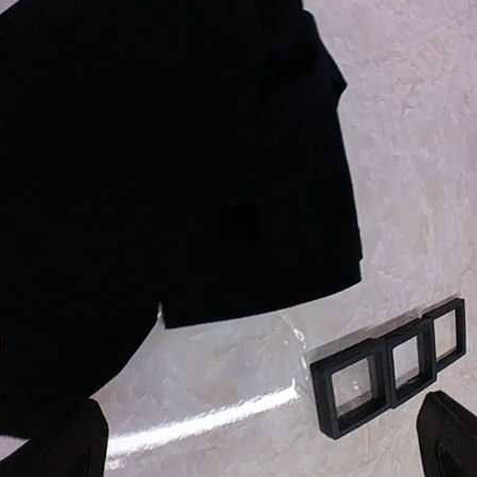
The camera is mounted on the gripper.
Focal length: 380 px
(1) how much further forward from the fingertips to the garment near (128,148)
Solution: 15.6 centimeters in the pointing direction.
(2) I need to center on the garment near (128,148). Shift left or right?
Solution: Easy: left.
